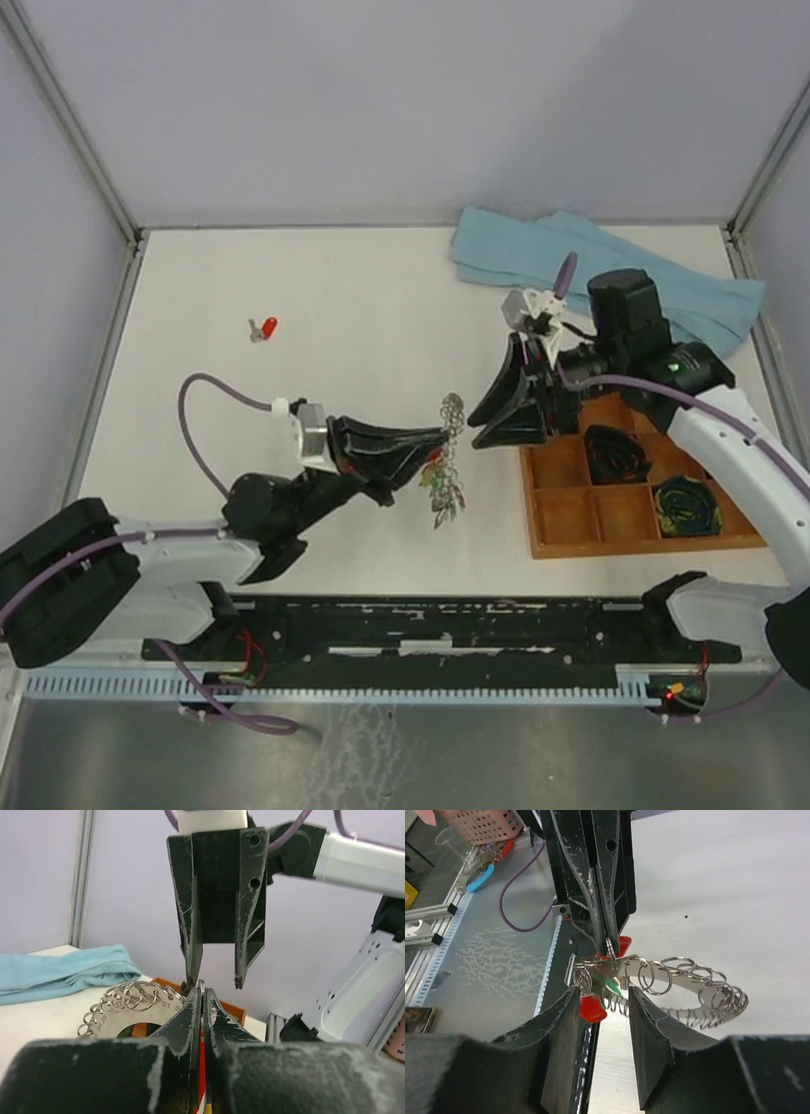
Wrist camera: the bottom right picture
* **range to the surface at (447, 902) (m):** 0.776
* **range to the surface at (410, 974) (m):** 0.675
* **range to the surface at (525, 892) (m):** 0.675
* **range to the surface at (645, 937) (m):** 0.484
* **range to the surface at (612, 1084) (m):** 0.383
